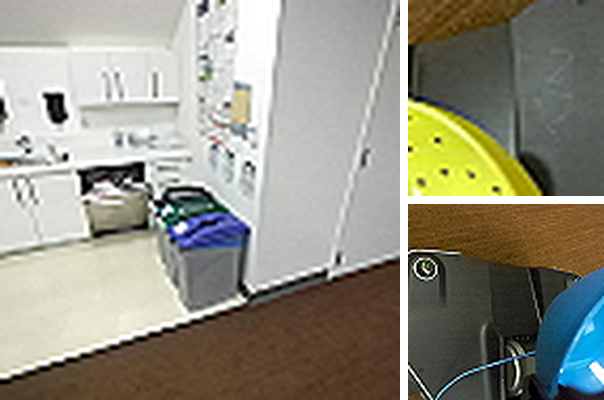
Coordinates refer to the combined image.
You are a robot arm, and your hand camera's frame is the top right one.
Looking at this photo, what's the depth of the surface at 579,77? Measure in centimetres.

45.3 centimetres

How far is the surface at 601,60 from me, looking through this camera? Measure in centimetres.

44.6 centimetres

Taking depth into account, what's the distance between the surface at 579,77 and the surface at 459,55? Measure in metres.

0.208 metres

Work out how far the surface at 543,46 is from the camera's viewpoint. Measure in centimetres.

48.1 centimetres

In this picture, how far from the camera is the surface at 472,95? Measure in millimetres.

554 millimetres

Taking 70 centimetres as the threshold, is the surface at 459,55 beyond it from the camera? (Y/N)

N

